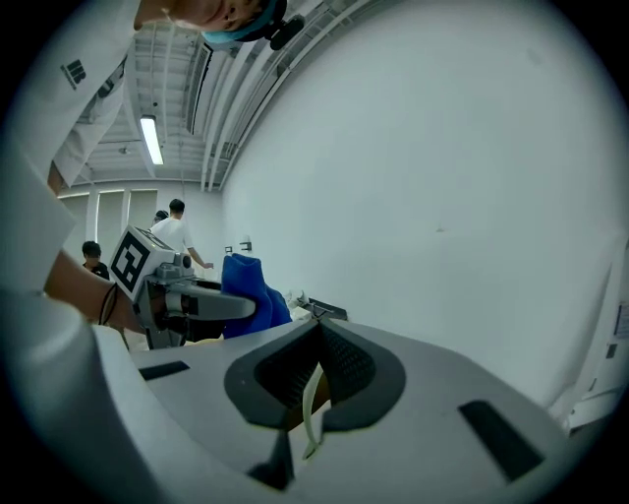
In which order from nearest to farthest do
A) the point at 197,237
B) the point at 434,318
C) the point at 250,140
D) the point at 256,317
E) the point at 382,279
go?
the point at 256,317
the point at 434,318
the point at 382,279
the point at 250,140
the point at 197,237

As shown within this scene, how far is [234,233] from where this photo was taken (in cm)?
227.1

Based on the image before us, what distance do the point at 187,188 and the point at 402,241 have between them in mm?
4452

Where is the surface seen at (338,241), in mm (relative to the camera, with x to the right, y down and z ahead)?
(106, -33, 693)

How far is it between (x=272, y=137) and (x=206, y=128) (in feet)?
4.120

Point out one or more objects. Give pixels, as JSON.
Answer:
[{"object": "thin pale strip", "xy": [307, 402]}]

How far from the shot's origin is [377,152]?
0.506m

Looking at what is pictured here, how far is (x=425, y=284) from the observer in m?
0.421

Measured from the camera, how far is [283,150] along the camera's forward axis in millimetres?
1019

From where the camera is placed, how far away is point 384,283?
0.532 m

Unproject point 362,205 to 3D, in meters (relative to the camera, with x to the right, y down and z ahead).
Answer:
(0.190, -0.180, 0.586)

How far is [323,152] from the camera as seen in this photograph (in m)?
0.718

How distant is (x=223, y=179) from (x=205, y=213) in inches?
38.68

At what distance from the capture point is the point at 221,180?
10.227 feet

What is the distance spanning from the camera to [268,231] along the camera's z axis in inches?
49.52

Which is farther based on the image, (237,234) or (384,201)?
(237,234)

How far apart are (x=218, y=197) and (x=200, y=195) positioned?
455 millimetres

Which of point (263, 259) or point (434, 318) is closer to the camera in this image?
point (434, 318)
